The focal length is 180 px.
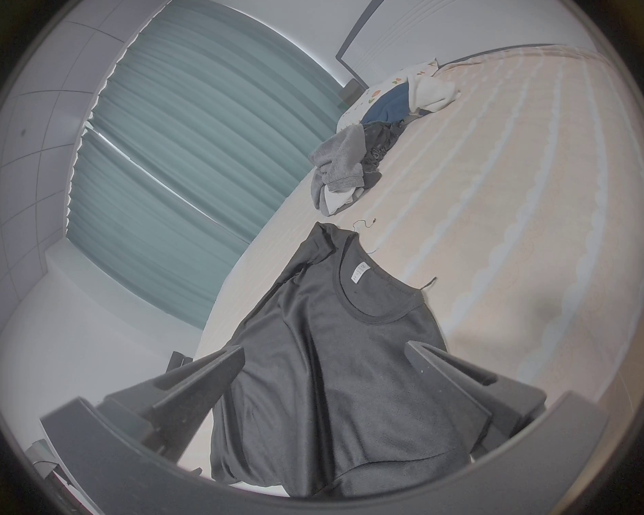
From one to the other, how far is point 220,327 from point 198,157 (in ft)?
4.733

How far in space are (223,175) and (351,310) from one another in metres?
1.662

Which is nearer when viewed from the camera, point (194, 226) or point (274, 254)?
point (274, 254)

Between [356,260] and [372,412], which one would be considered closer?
[372,412]

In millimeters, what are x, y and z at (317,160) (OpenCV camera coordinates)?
(-11, -250, 422)

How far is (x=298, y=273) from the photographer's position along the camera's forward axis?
1.242 ft

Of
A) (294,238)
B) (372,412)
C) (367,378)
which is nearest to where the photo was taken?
(372,412)

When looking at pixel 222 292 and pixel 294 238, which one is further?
pixel 222 292

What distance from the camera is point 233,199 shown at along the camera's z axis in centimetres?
148.3

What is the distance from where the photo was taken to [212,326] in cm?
87.2

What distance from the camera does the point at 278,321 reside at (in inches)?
13.20

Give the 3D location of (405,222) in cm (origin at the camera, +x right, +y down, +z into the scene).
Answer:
(11.9, -5.0, 23.6)

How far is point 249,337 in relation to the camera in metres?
0.395

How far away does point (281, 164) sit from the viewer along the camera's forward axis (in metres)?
1.431

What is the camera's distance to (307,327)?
0.264 m

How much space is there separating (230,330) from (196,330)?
2301 millimetres

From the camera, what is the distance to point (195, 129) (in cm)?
109.6

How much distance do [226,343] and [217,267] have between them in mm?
1533

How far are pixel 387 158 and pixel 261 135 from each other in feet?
4.460

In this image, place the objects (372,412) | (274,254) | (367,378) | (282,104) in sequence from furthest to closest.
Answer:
1. (282,104)
2. (274,254)
3. (367,378)
4. (372,412)

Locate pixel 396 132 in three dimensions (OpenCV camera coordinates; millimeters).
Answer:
(207, -349, 408)

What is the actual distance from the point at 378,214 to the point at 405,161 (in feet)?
0.484

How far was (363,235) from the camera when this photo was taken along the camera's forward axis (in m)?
0.296
